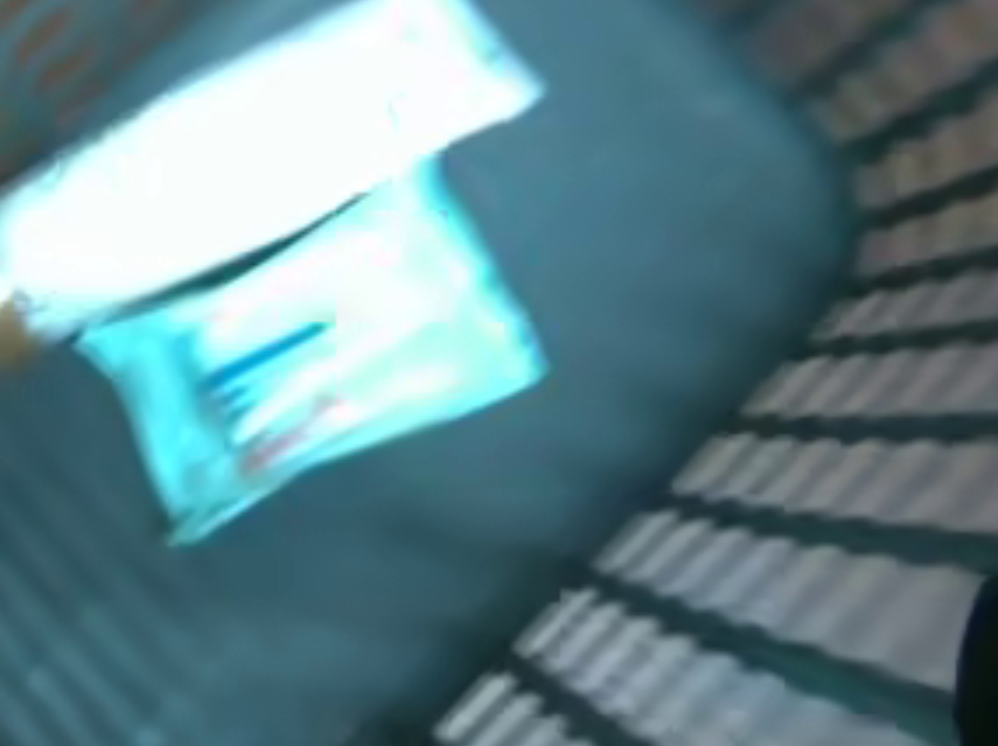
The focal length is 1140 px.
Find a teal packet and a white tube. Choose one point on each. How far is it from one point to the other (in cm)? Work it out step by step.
Teal packet: at (362, 341), depth: about 37.7 cm
White tube: at (393, 78), depth: about 40.3 cm
Gap across the image: about 9.1 cm
Depth gap = 40.3 - 37.7 = 2.6 cm
Distance = sqrt(gap across the image^2 + depth gap^2) = sqrt(9.1^2 + 2.6^2) = 9.5 cm
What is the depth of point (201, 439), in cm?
37.6
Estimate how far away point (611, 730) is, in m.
0.28
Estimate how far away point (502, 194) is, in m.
0.41
